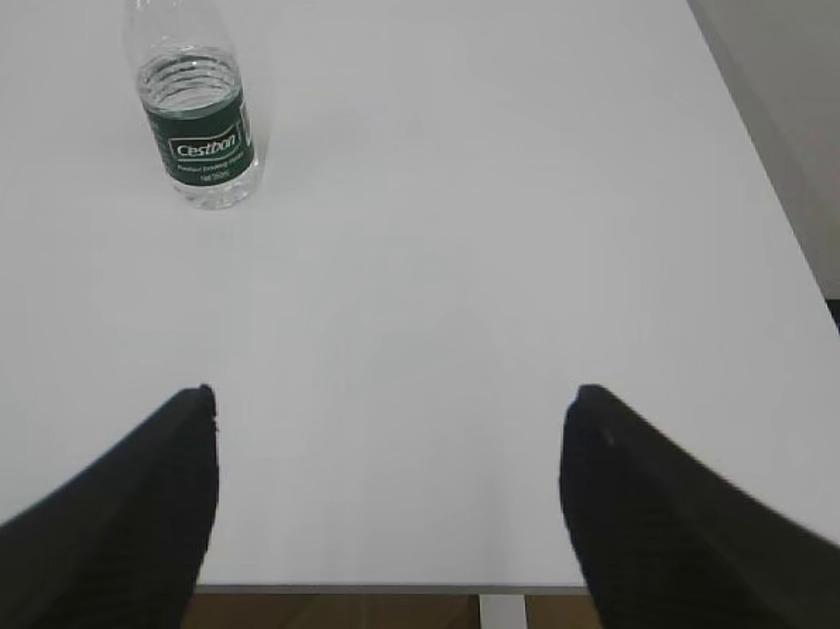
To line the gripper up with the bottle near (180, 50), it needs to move 9.7 centimeters to the left.
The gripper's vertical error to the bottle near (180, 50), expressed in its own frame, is 2.7 centimeters up.
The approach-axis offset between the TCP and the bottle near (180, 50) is 26.5 centimeters.
